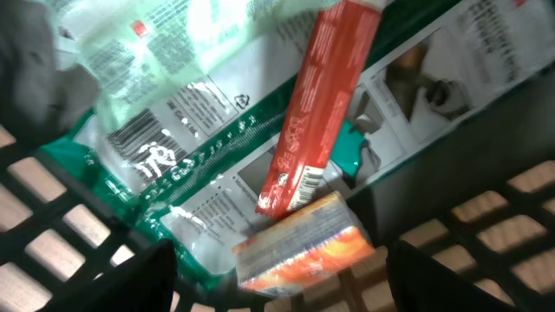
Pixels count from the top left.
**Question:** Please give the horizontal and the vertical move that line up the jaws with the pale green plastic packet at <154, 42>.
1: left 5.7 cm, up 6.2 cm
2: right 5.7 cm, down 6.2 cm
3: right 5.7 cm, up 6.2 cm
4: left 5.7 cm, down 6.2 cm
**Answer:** 1

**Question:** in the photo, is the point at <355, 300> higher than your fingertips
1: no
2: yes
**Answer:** 1

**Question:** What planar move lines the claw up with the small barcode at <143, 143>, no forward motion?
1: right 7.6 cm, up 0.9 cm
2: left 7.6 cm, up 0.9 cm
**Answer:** 2

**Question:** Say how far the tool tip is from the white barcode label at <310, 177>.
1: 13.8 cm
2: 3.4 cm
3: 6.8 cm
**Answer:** 3

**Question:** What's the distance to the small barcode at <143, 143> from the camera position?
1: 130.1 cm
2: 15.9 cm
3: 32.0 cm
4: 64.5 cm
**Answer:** 2

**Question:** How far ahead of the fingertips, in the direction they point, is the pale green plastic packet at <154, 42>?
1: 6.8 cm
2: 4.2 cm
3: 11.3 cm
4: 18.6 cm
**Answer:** 1

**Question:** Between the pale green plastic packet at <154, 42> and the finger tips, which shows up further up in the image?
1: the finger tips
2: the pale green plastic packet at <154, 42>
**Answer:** 2

